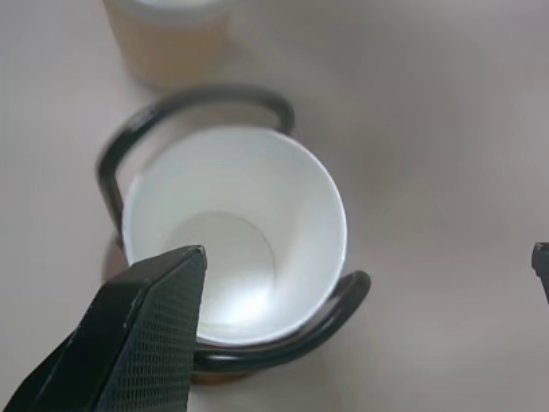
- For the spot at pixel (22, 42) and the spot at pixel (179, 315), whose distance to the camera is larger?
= spot at pixel (22, 42)
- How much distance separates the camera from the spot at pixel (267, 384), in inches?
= 10.8
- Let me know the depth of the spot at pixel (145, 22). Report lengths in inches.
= 9.5
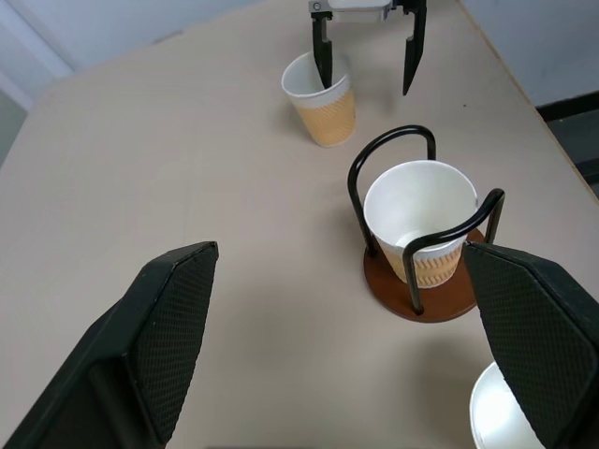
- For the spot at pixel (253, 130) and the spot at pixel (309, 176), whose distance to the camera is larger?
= spot at pixel (253, 130)
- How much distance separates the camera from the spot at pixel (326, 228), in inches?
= 14.5
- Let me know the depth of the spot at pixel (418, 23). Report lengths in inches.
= 12.8
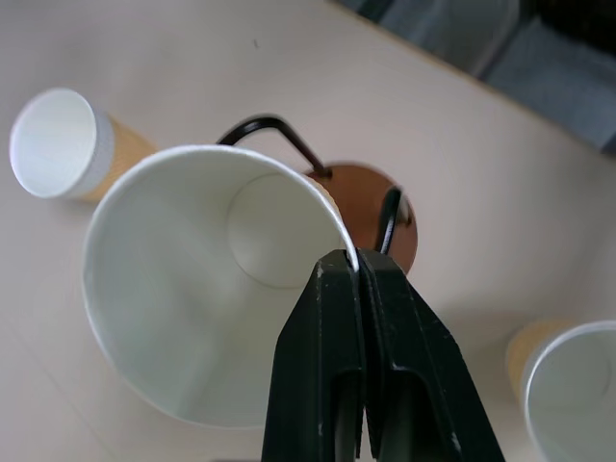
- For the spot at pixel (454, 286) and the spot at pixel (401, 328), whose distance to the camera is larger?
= spot at pixel (454, 286)
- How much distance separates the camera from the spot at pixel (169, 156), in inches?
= 3.5
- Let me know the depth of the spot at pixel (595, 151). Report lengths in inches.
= 9.5
